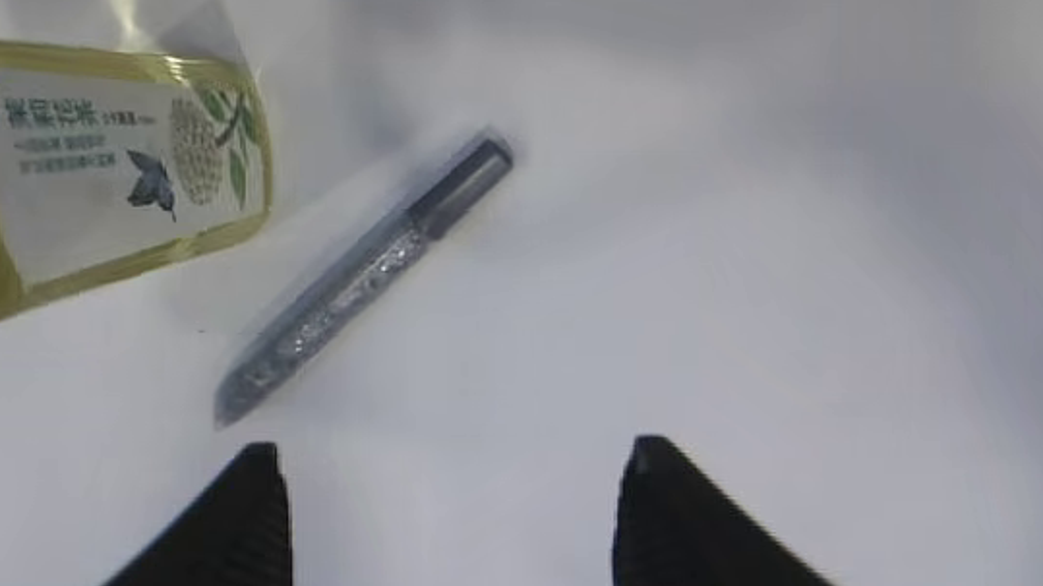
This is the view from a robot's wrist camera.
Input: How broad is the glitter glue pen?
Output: 1.8 cm
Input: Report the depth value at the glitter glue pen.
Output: 28.9 cm
